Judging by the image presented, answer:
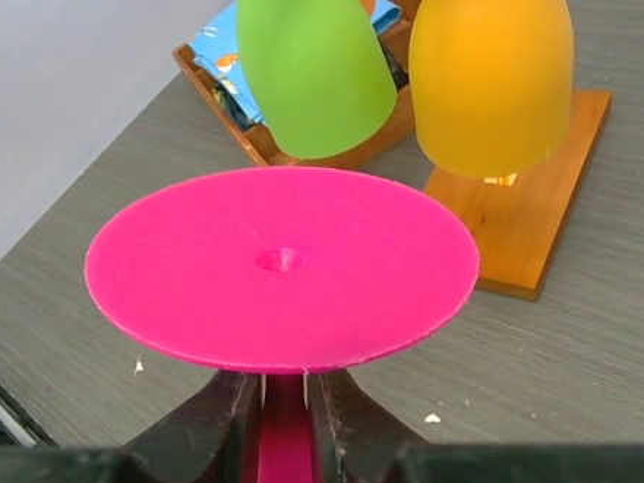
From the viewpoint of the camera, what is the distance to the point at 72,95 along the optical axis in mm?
791

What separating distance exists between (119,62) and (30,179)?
21.0 centimetres

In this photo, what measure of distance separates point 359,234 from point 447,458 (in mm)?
85

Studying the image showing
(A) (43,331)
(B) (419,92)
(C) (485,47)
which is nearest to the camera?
(C) (485,47)

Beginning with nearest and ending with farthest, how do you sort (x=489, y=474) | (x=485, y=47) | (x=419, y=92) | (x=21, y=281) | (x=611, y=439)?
(x=489, y=474), (x=485, y=47), (x=419, y=92), (x=611, y=439), (x=21, y=281)

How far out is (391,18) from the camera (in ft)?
1.942

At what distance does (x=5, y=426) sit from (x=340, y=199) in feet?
1.764

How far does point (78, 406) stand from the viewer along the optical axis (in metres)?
0.524

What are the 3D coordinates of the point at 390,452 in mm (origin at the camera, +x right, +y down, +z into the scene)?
(9, 28, 76)

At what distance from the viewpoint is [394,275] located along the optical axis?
106 mm

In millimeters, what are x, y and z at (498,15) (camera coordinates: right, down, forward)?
(75, -96, 255)

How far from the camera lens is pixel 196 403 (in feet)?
0.320

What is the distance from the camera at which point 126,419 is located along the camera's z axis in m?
0.496

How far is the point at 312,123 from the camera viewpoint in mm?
333

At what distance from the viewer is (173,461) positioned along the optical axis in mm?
71

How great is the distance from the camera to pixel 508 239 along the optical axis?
45.6cm

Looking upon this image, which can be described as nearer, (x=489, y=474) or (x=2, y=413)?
(x=489, y=474)

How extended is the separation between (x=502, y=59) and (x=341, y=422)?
21.9 cm

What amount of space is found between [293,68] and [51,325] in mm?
446

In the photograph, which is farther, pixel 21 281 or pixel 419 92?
pixel 21 281

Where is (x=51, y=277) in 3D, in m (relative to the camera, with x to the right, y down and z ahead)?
(-0.319, 0.042, 0.660)

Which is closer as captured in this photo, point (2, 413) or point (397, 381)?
point (397, 381)

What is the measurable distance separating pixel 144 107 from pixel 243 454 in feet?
2.838
